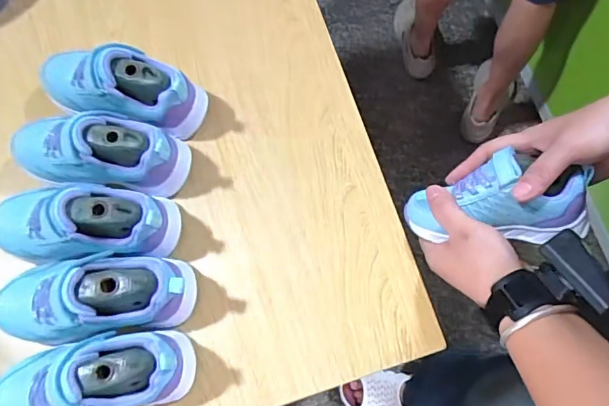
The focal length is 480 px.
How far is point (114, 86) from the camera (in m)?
0.425
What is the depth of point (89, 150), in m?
0.408
